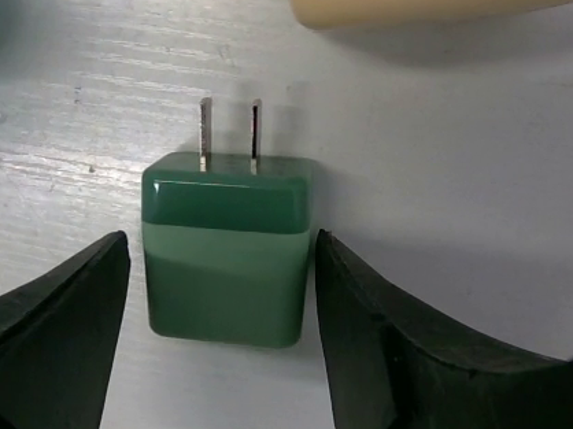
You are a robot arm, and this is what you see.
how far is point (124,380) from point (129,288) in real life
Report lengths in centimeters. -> 3.2
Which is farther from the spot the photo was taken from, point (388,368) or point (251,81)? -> point (251,81)
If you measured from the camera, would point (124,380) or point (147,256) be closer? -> point (147,256)
